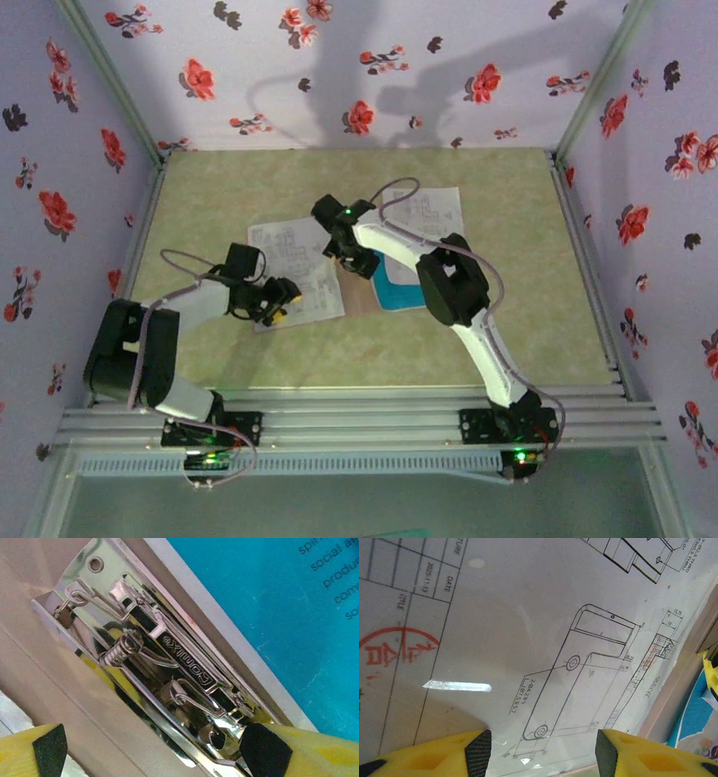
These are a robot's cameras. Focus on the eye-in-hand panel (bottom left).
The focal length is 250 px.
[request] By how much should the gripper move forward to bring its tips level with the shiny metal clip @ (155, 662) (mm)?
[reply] 6
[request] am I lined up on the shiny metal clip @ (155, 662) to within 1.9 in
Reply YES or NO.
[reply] YES.
